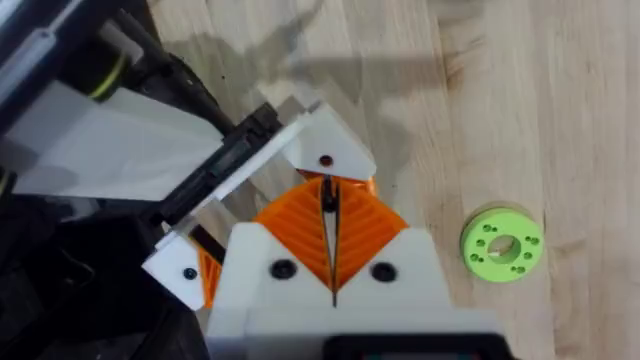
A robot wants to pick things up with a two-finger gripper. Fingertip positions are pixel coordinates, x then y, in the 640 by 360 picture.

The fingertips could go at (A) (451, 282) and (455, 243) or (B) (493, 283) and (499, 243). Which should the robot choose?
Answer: B

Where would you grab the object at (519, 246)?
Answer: [[486, 284], [498, 242]]

